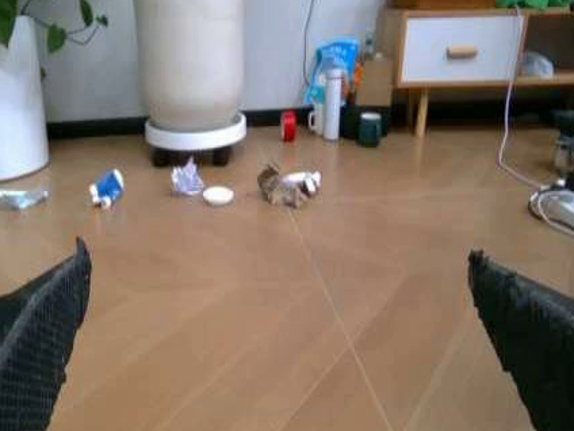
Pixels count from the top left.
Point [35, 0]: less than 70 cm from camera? No
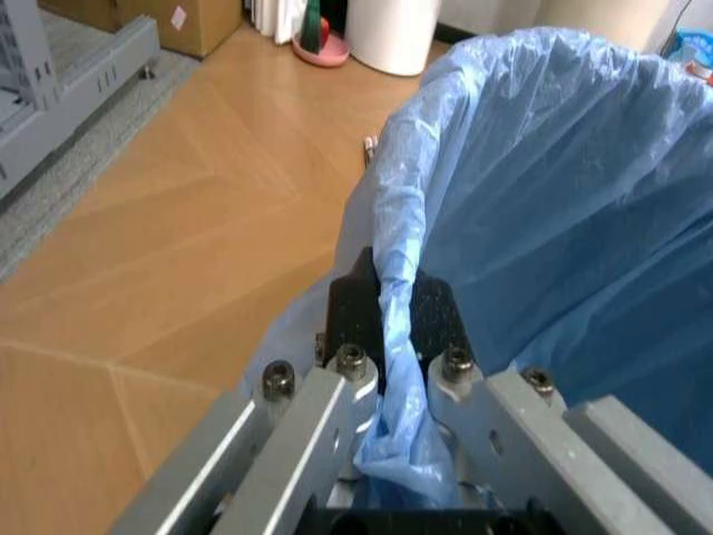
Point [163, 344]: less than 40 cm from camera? No
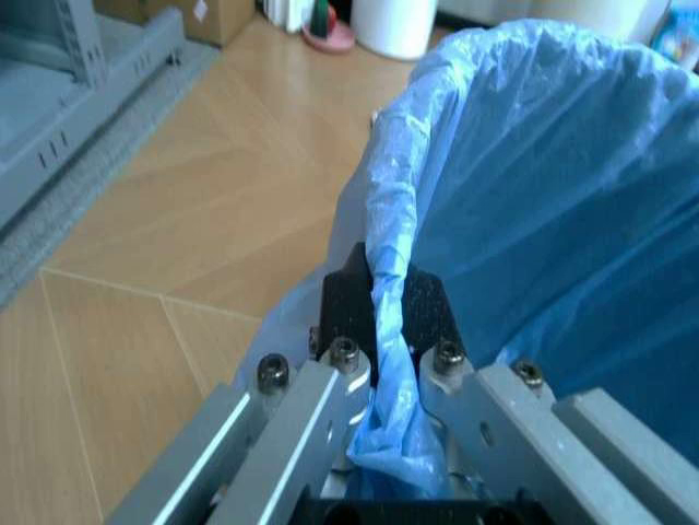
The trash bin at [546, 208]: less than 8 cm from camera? No
